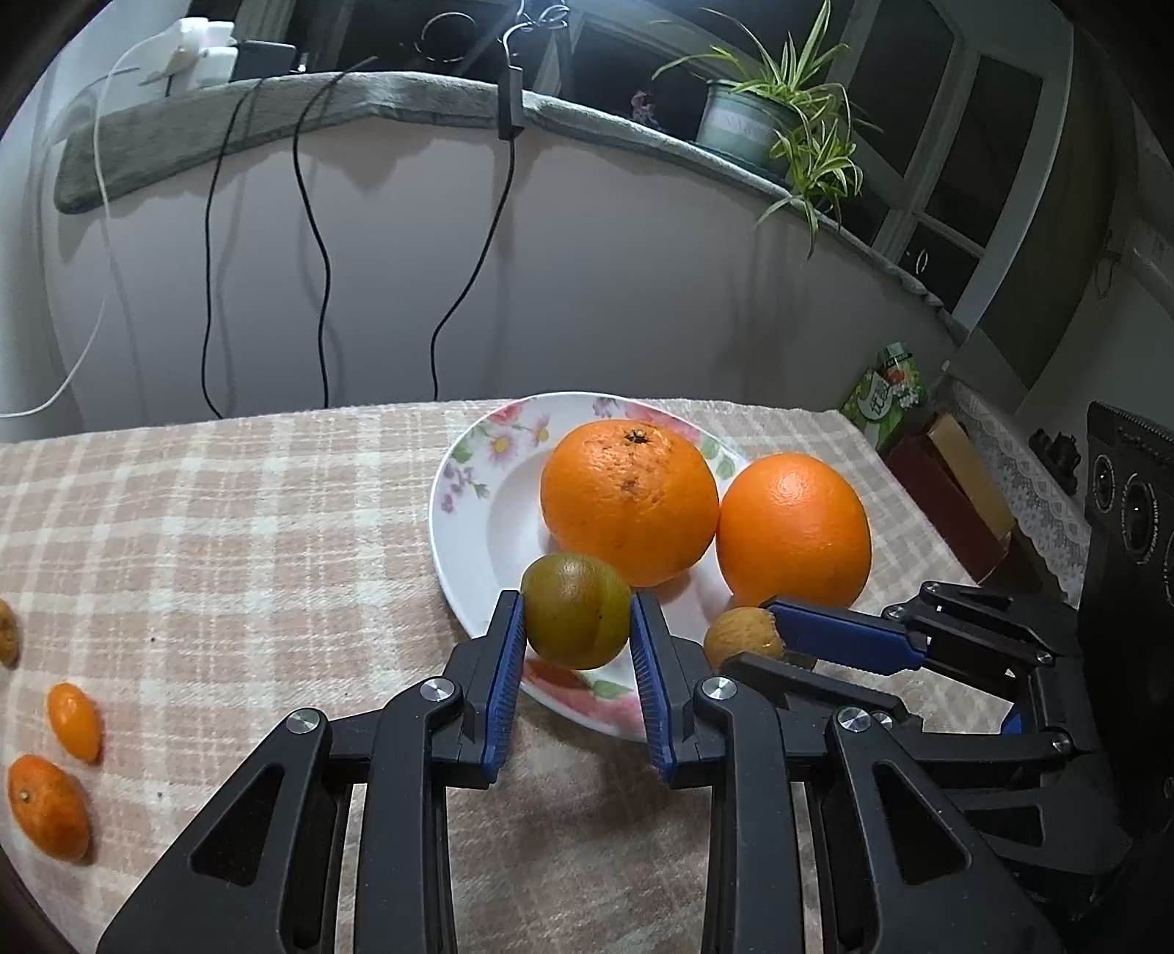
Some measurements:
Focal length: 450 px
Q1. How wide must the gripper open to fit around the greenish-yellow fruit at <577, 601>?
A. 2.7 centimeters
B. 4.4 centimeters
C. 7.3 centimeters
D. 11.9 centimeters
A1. A.

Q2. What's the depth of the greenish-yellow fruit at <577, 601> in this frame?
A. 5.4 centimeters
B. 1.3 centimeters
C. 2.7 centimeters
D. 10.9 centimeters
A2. D.

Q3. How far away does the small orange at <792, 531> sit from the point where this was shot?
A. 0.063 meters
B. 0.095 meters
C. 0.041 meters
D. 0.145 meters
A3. D.

